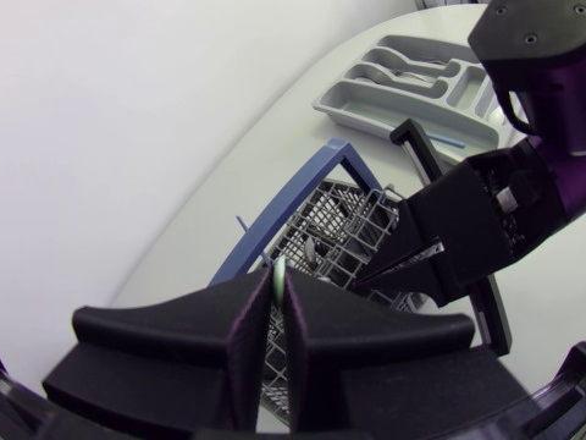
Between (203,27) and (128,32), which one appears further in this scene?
(203,27)

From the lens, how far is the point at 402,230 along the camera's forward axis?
158 mm

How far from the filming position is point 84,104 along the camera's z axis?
43.6 centimetres

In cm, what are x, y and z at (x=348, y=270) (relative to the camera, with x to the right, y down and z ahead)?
(4.8, 4.4, 23.6)

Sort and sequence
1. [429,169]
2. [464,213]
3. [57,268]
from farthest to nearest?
[57,268] > [429,169] > [464,213]

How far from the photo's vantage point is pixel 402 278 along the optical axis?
0.531 ft

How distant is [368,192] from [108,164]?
58.1 cm

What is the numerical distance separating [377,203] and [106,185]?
60.6 centimetres

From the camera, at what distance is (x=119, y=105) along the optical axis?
0.489m

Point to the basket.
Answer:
(343, 226)

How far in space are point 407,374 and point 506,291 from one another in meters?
0.309

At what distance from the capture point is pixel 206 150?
2.203ft

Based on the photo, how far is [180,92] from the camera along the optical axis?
1.845 feet

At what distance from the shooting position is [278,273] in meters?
0.102

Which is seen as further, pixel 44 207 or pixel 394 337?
pixel 44 207

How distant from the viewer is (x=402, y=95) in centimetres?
40.8

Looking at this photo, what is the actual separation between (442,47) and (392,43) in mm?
131

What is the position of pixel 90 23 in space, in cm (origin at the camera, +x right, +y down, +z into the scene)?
(-43.0, -41.0, 35.6)
